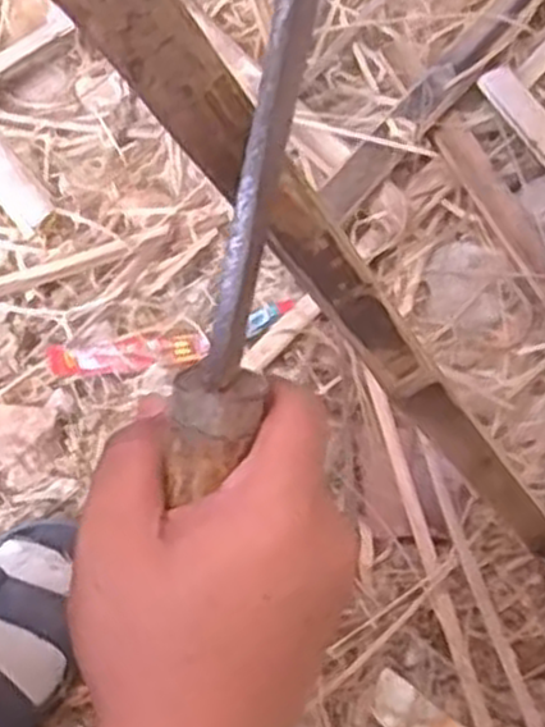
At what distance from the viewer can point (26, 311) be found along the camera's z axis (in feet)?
2.511

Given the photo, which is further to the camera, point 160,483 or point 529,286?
point 529,286

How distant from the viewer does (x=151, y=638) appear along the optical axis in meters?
0.280

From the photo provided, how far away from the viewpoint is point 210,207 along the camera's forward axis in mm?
773

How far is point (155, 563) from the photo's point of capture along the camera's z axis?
0.285 m

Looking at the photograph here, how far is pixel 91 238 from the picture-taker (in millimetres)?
782

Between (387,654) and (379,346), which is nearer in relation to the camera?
(379,346)

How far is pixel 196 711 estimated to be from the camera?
0.275 m

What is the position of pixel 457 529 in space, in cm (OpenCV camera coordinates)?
(12.2, 11.0, 65.2)

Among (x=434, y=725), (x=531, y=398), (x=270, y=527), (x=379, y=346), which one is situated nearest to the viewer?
(x=270, y=527)

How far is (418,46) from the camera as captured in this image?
32.24 inches

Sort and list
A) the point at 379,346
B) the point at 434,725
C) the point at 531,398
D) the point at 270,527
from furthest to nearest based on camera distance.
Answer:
the point at 531,398 > the point at 434,725 > the point at 379,346 > the point at 270,527

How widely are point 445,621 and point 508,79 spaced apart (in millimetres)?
420

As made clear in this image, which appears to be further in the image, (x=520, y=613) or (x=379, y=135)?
(x=379, y=135)

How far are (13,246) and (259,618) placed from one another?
57.2 centimetres

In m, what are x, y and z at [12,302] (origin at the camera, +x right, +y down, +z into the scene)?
(-0.206, -0.048, 0.765)

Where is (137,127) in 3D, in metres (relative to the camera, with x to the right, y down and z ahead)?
(-0.114, -0.198, 0.822)

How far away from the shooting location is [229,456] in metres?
0.298

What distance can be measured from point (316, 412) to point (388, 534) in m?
0.373

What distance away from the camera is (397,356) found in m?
0.419

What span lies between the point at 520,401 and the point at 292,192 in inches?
16.32

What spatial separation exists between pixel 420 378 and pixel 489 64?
0.432 meters

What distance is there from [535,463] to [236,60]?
0.398 meters
